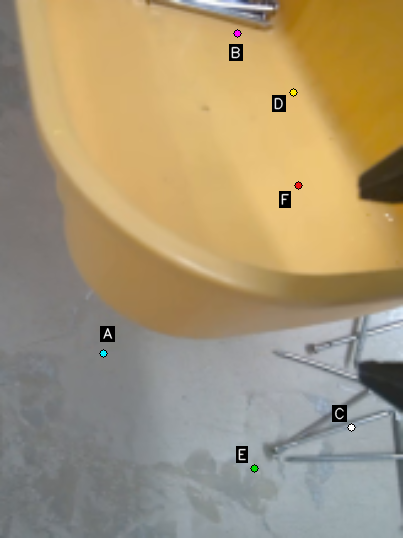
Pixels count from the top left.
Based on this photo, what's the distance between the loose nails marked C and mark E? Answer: approx. 63 mm
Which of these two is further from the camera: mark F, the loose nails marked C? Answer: the loose nails marked C
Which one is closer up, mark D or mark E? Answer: mark D
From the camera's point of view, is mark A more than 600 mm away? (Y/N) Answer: N
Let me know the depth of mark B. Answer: approx. 225 mm
